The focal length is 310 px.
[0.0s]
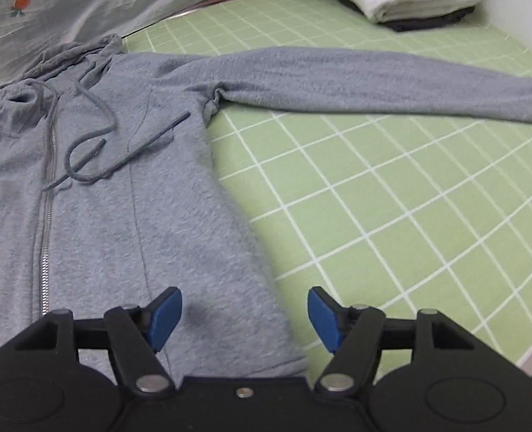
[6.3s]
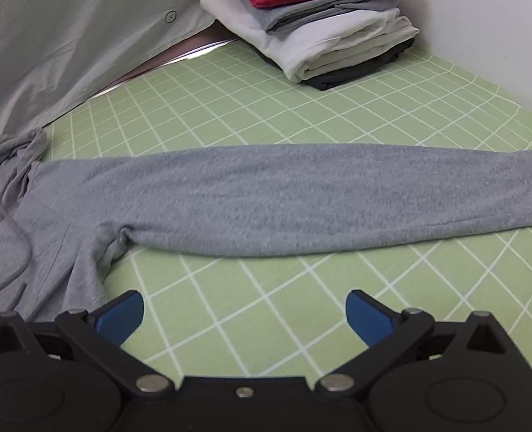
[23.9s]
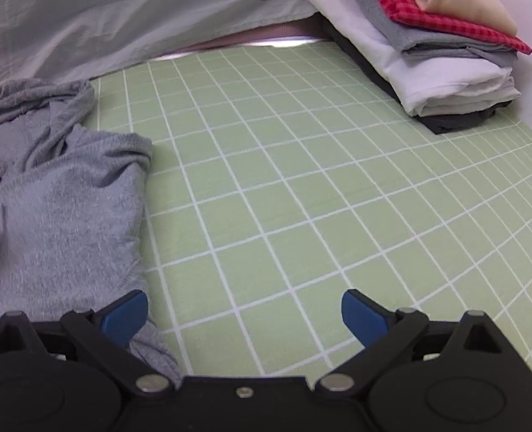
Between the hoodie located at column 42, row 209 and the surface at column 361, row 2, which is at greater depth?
surface at column 361, row 2

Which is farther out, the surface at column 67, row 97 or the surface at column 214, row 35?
surface at column 214, row 35

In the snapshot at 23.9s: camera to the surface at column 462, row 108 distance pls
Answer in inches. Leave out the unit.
13.5

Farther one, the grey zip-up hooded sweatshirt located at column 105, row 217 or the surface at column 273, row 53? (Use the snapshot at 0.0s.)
surface at column 273, row 53

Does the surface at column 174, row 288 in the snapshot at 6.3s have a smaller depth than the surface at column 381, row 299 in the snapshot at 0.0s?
No

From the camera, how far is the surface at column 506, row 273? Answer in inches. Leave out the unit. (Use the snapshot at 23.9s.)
8.4

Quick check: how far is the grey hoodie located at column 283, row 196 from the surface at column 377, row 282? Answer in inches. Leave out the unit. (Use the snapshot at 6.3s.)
4.3

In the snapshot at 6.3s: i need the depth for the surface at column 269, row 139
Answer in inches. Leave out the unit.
13.3

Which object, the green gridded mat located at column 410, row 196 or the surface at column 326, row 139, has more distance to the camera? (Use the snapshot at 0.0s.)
surface at column 326, row 139

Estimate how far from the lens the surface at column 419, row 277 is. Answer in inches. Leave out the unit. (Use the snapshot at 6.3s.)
8.3

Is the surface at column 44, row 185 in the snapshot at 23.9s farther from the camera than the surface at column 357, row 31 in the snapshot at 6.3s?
No

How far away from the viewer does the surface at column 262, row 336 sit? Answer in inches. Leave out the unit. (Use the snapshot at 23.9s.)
7.1

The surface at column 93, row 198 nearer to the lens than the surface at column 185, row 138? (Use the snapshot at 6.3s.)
Yes

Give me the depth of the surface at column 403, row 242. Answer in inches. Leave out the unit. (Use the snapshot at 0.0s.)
8.0

